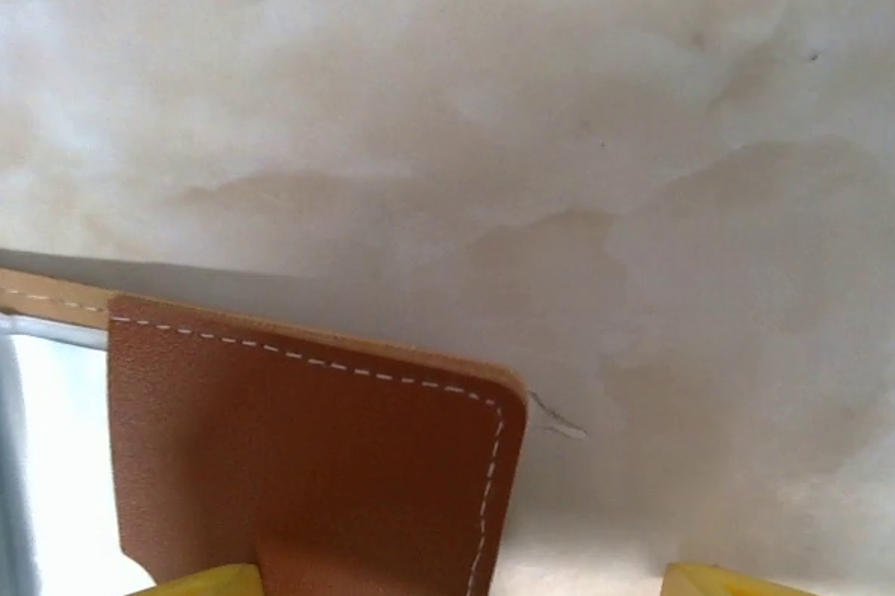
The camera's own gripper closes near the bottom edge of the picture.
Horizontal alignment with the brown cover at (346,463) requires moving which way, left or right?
Left
